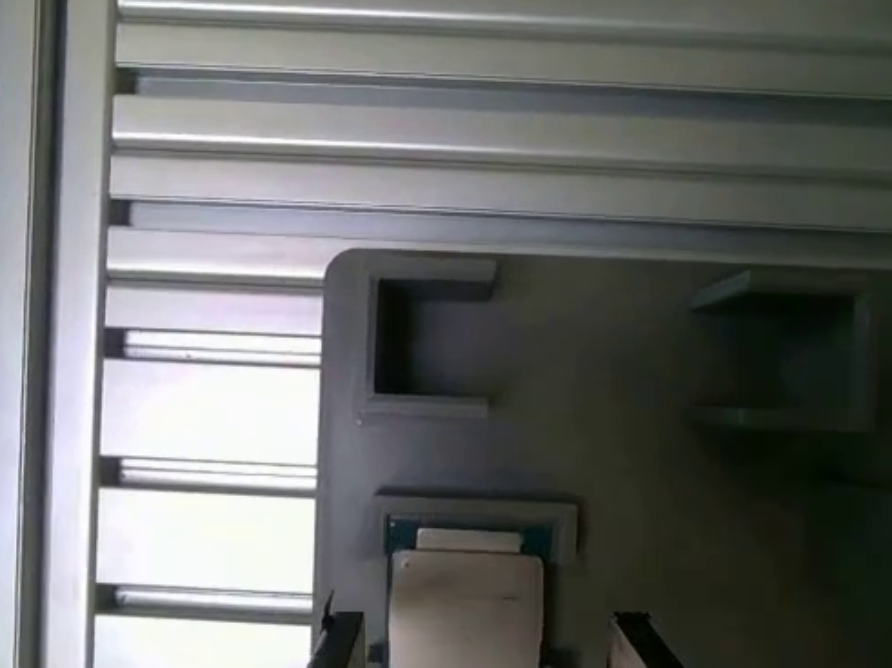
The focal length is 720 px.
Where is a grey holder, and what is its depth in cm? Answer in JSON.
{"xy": [796, 331], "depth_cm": 20.1}
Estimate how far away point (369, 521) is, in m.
0.21
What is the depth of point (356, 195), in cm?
21.6
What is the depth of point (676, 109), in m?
0.21
